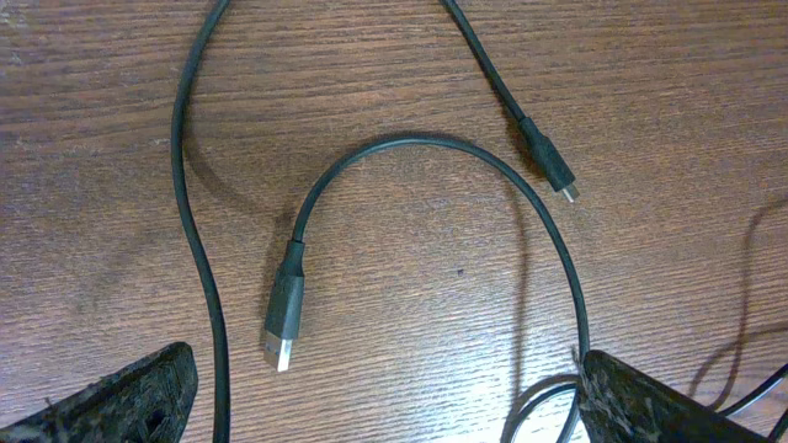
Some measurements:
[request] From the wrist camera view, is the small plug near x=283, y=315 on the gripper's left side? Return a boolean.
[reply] True
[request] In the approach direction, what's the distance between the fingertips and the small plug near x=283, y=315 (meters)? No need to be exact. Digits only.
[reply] 0.06
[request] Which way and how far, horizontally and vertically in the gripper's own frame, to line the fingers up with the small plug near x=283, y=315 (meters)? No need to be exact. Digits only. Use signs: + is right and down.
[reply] (-0.04, 0.03)
